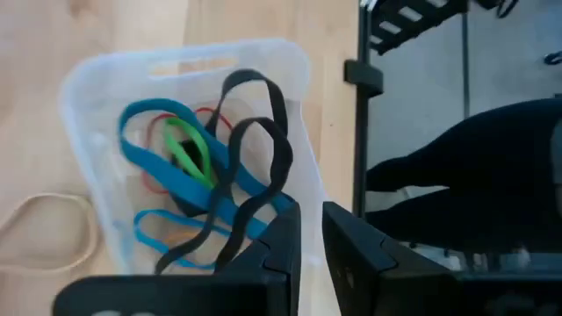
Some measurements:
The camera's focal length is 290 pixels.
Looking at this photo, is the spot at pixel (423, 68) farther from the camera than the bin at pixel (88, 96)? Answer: yes
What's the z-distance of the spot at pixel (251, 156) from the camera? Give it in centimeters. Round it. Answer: It's about 26 cm away.
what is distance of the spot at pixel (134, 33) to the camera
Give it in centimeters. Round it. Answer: I'd say 21 cm.
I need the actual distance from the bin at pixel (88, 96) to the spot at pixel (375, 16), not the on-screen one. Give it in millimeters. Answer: My estimate is 456 mm.
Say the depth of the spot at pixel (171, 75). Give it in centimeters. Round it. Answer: I'd say 23 cm.
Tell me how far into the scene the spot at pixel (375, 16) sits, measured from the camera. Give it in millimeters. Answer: The depth is 482 mm.
